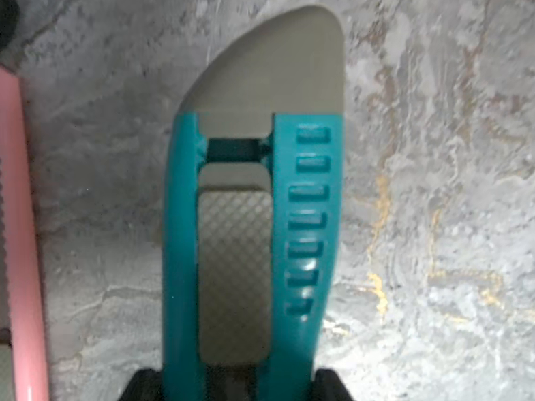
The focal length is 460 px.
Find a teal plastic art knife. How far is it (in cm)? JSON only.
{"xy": [253, 246], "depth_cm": 7.8}
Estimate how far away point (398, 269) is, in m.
0.158
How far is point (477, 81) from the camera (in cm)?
15.7
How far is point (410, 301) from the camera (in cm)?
15.7
